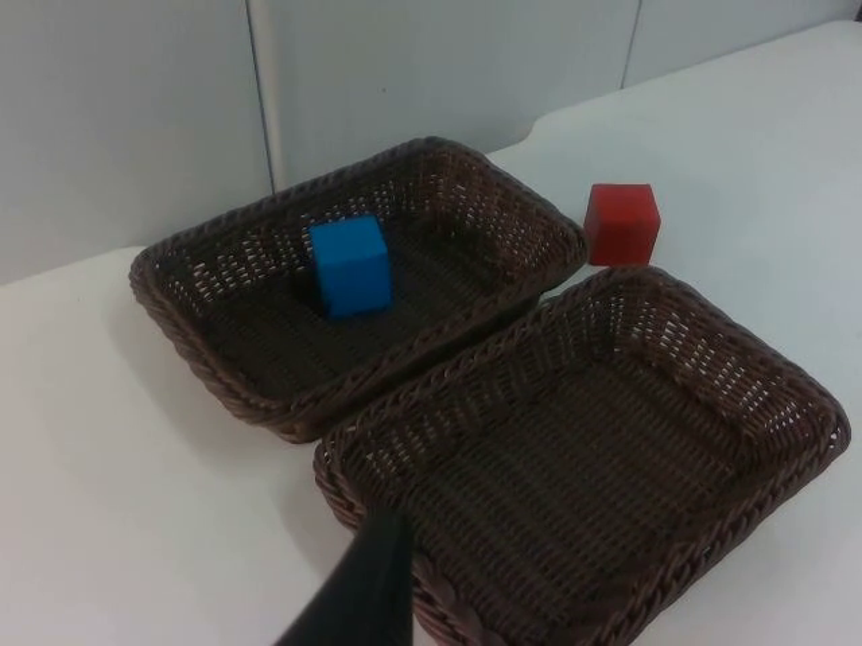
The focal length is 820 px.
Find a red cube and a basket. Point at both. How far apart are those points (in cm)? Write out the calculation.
Red cube: at (621, 225), depth ≈ 65.5 cm
Basket: at (573, 467), depth ≈ 53.3 cm
Difference across the image ≈ 18.3 cm
Depth difference = 65.5 - 53.3 = 12.2 cm
Straight-line distance = √(difference across the image² + depth difference²) = √(18.3² + 12.2²) = 22.0 cm
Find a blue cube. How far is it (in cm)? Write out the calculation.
Position in the image: (348, 248)
Opposite edges: (344, 221), (361, 312)
Span in the image = √((361 - 344)² + (312 - 221)²) = 93 px
True span ≈ 6.8 cm
Depth = focal length × true span / span in the image = 820 × 6.8 / 93 = 60.0 cm
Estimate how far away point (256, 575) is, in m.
0.489
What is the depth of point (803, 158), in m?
0.809
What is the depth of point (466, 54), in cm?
74.0
